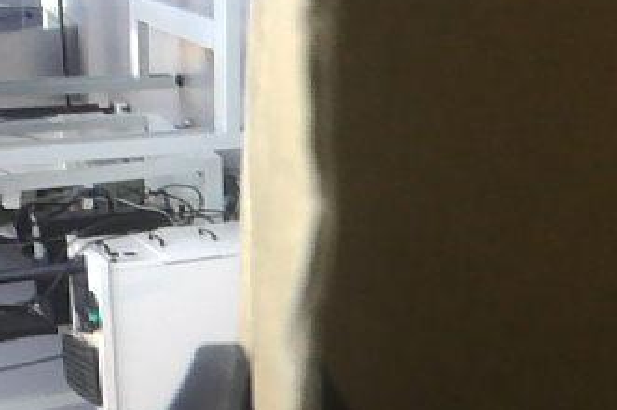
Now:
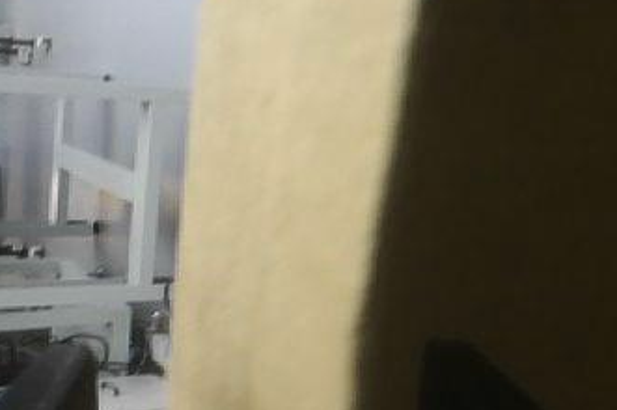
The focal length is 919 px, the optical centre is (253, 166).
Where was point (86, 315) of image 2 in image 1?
[178, 165]
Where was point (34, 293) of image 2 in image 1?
[125, 145]
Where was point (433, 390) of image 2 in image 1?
on the gripper
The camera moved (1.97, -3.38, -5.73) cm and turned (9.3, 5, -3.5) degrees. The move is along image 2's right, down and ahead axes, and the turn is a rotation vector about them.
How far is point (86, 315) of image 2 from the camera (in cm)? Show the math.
In image 1: (178, 165)
Lens distortion: small
Without the rotation = (178, 165) rotated by (-9.3, -5, 3.5) degrees = (90, 309)
Disparity in y = 309 − 315 = -6 px, too small to triangulate
Depth ≈ 310.4 cm
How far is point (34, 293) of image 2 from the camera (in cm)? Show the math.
In image 1: (125, 145)
Lens distortion: small
Without the rotation = (125, 145) rotated by (-9.3, -5, 3.5) degrees = (37, 285)
Disparity in y = 285 − 293 = -8 px, too small to triangulate
Depth ≈ 301.5 cm
